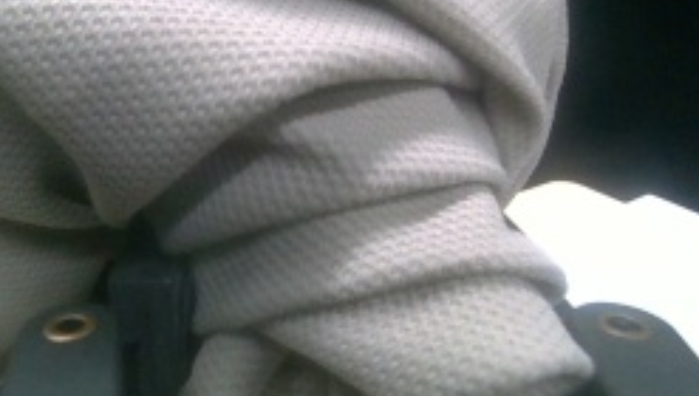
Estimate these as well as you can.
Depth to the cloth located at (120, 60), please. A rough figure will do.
6 centimetres
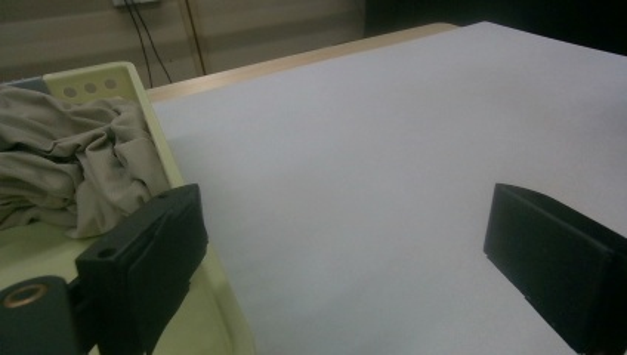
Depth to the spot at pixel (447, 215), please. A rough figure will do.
24 centimetres
